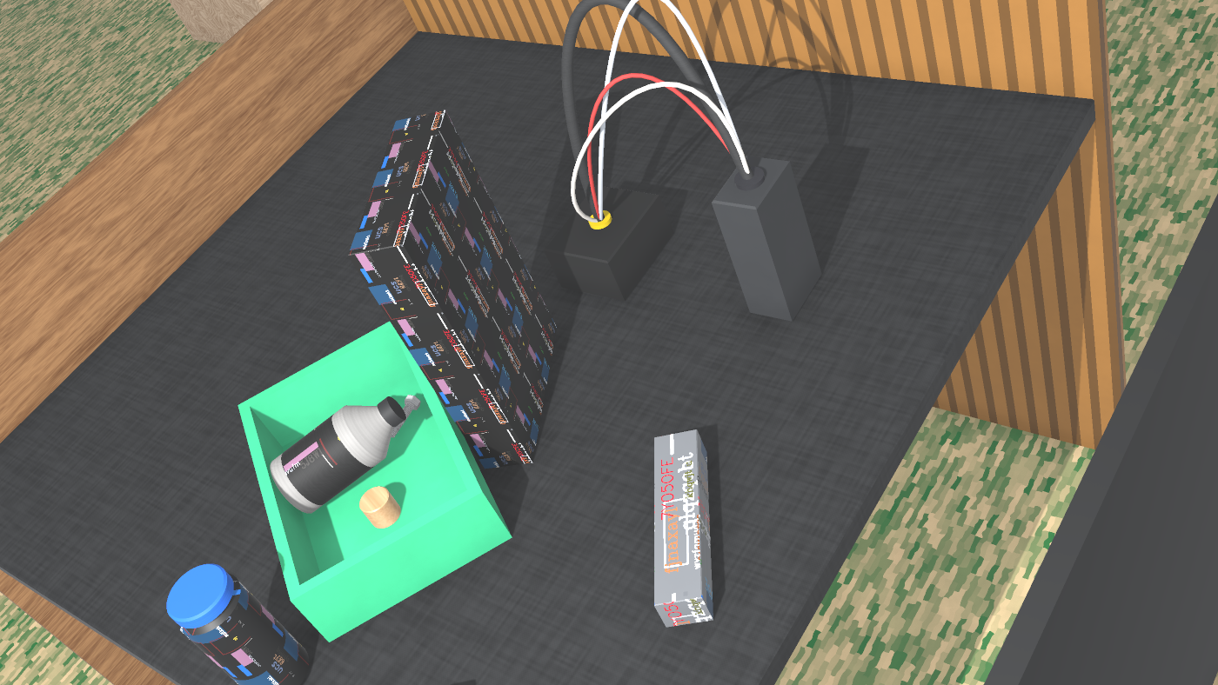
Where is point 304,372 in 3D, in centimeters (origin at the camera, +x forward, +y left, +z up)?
(135.2, 33.3, -3.3)

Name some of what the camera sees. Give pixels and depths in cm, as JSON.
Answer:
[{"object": "jar", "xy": [235, 628], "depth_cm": 107.3}]

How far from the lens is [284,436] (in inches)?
54.49

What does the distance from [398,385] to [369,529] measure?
0.652 ft

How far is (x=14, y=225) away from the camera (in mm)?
3378

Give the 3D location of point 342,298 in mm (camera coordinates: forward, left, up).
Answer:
(1551, 335, 55)

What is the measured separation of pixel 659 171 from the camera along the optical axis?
4.978ft

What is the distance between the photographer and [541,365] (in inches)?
51.88

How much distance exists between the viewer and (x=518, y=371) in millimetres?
1252

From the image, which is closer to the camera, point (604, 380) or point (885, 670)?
point (604, 380)

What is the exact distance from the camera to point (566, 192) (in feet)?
5.09

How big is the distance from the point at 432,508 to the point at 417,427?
12.1 centimetres

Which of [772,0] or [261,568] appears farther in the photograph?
[772,0]

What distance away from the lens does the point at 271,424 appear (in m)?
1.37

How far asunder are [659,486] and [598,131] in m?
0.64

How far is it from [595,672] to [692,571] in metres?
0.12

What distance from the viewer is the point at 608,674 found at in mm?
1057

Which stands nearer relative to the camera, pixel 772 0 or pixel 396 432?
pixel 396 432
